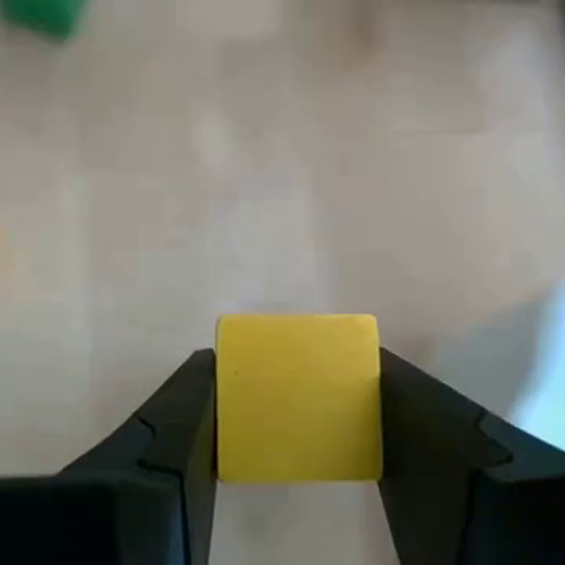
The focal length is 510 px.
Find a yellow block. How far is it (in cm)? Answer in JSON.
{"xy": [298, 394], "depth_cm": 9.2}
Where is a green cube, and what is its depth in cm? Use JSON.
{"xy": [55, 24], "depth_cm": 20.2}
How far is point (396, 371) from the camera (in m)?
0.093
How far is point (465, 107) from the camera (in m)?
0.246
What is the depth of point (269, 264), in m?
0.208
